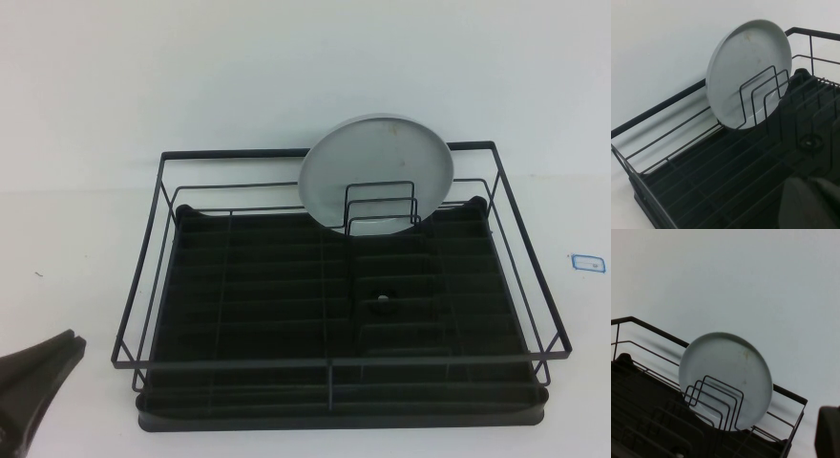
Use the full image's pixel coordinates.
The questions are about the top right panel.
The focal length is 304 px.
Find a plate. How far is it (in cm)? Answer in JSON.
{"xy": [745, 60], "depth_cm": 52.1}
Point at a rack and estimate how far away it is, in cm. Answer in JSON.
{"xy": [655, 109], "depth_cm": 49.0}
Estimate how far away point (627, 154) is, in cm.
57.1
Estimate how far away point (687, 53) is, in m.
0.557
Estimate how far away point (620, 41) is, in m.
0.485
